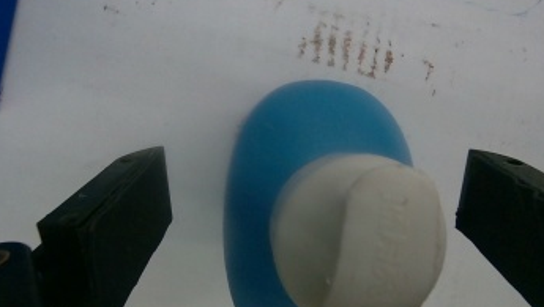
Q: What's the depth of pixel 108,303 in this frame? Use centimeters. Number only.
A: 6.8
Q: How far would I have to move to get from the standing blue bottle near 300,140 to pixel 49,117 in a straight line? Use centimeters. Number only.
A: 21.9
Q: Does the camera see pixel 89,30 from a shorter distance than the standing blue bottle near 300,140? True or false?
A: false
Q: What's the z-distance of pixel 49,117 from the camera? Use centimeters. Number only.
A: 23.0
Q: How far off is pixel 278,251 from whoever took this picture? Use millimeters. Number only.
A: 64
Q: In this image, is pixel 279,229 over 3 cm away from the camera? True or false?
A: true
